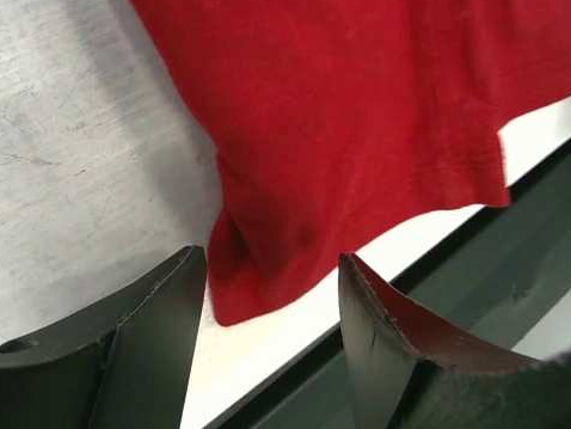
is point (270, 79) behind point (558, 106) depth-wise no
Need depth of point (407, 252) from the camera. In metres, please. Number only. 0.232
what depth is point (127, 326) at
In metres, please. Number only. 0.085
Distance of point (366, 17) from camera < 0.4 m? yes
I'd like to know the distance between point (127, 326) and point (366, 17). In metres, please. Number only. 0.128
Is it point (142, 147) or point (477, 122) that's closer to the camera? point (142, 147)
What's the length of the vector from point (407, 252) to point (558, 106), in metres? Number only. 0.125
